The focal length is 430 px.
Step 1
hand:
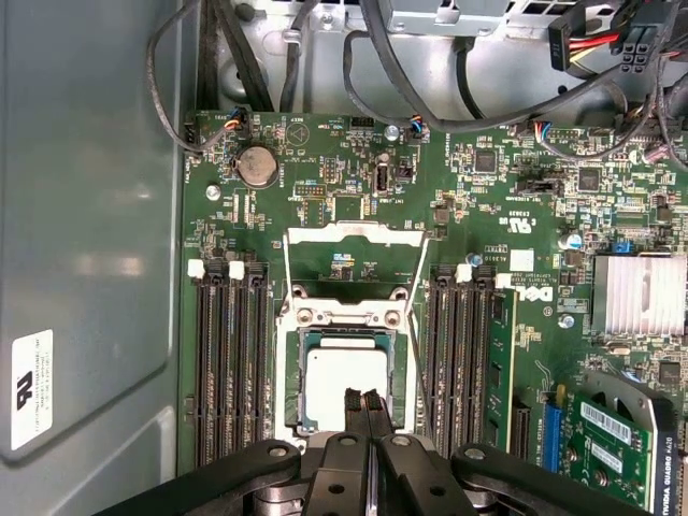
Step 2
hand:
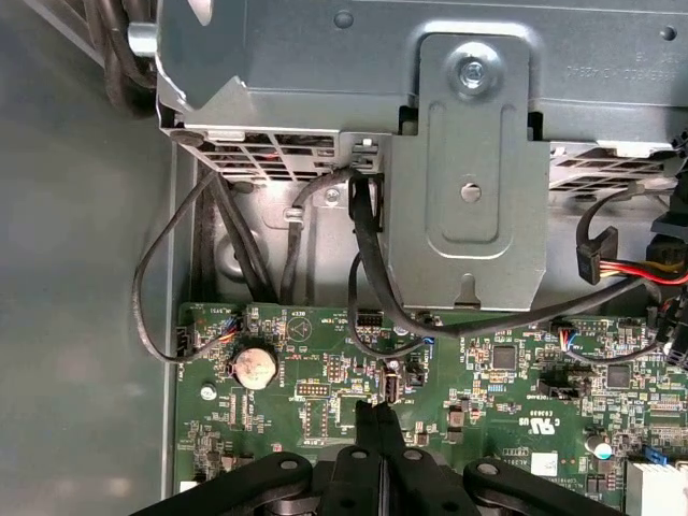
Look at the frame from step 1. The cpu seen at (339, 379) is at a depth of 22.5 cm.
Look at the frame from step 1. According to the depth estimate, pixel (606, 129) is 23.5 cm from the camera.
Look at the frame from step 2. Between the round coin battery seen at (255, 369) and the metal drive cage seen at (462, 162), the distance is 13.7 cm.
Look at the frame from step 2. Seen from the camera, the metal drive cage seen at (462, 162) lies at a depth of 13.0 cm.
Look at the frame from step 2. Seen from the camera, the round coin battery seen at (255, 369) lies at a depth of 20.6 cm.
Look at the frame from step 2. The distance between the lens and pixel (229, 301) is 23.0 cm.
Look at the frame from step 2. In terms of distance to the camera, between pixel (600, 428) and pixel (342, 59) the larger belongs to pixel (600, 428).
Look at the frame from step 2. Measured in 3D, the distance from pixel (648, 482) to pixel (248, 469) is 20.7 cm.
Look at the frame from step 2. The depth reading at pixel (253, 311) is 21.2 cm.
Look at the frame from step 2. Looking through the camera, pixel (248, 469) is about 10.2 cm away.
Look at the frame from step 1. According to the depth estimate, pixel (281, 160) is 23.0 cm from the camera.
